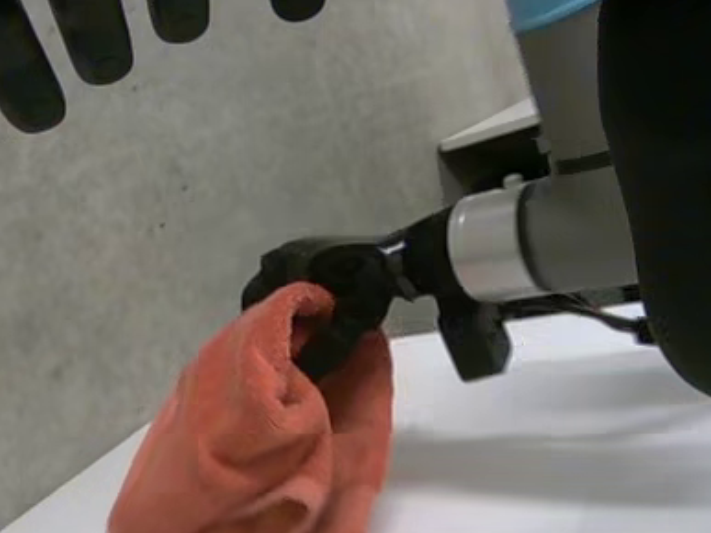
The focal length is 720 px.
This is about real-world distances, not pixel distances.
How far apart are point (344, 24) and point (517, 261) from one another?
45.96 inches

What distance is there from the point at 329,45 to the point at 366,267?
40.81 inches

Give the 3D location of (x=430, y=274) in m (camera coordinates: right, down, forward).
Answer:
(0.046, 0.005, 0.449)

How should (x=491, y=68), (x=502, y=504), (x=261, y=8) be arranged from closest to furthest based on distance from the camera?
(x=502, y=504), (x=261, y=8), (x=491, y=68)

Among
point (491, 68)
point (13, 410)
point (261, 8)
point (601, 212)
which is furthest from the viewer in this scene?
point (491, 68)

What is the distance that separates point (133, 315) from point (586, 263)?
611 millimetres

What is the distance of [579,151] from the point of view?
0.385 metres

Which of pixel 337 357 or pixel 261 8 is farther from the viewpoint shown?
pixel 261 8

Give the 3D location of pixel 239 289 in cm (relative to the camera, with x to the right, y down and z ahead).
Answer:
(-16.9, 3.4, 104.3)

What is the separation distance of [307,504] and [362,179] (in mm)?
1069

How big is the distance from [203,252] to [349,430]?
22.26 inches

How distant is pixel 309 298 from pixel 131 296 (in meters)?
0.478

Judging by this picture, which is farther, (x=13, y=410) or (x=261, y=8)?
(x=261, y=8)

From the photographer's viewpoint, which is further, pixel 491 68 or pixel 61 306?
pixel 491 68

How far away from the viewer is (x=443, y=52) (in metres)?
1.941

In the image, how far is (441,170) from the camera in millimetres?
1794

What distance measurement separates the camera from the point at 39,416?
28.47 inches

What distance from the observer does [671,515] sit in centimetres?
38.6

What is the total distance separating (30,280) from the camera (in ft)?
2.445

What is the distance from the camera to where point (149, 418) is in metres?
0.851

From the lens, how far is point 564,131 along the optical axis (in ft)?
1.267

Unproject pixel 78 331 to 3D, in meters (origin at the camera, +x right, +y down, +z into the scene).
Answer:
(-0.308, 0.073, 0.784)

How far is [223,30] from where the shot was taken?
1.118m
